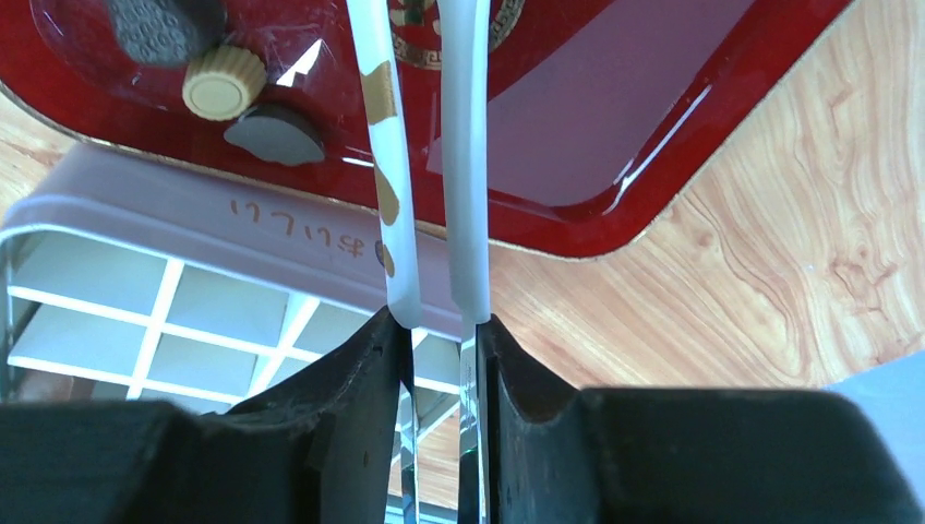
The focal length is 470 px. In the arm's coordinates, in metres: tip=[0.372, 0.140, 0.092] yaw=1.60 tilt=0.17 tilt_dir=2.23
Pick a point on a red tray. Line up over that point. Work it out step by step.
Red tray: pixel (631, 79)
Going straight down, the gripper lands at: (423, 197)
Gap right in the picture: about 0.083 m
Gap up in the picture: about 0.041 m
Picture right, in the arm's axes = (cos(yaw), sin(yaw)) = (cos(1.60), sin(1.60)) = (-0.029, 1.000)
Picture up, in the arm's axes = (-sin(yaw), cos(yaw)) = (-1.000, -0.029)
Move = gap right * picture right + gap up * picture up = 0.083 * (-0.029, 1.000) + 0.041 * (-1.000, -0.029) = (-0.043, 0.082) m
Goal = tip + move = (0.372, 0.140) + (-0.043, 0.082) = (0.329, 0.222) m
Length of the move = sqrt((-0.043)^2 + 0.082^2) = 0.093 m
Lined up already (within 0.02 m)? 0.093 >= 0.02, so no
